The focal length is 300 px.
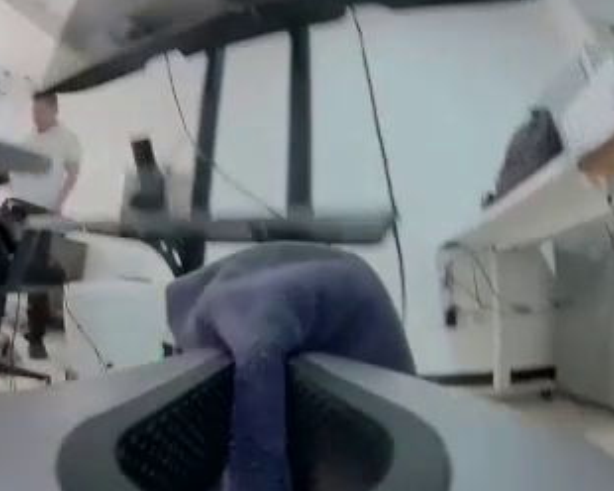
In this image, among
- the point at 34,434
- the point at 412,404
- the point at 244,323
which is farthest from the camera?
the point at 244,323

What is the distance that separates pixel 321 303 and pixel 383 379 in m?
0.035

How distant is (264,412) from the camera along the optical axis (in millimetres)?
94

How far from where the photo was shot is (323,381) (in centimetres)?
8.4

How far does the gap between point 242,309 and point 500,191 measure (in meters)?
1.016

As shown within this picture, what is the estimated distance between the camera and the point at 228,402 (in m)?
0.094

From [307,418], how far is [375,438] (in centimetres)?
3.1

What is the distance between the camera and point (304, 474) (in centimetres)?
9.4

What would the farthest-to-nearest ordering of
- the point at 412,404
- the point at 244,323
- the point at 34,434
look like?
1. the point at 244,323
2. the point at 412,404
3. the point at 34,434

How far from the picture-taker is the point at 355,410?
71 millimetres

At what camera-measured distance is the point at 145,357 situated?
1.284 metres

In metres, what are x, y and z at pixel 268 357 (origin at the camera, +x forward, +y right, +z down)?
(0.094, -0.012, 0.036)

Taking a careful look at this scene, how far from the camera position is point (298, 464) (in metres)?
0.097

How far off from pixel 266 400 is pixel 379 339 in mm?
49

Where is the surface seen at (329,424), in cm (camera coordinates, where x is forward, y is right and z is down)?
(8.0, 0.7, 5.1)

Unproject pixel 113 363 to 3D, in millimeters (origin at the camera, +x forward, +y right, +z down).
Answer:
(1183, -863, 568)

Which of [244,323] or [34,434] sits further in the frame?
[244,323]

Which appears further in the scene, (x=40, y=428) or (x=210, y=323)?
(x=210, y=323)

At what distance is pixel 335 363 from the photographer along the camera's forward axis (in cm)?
9.4

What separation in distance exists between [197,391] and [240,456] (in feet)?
0.127

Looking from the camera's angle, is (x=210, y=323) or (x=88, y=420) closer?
(x=88, y=420)

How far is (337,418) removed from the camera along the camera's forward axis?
7.7cm
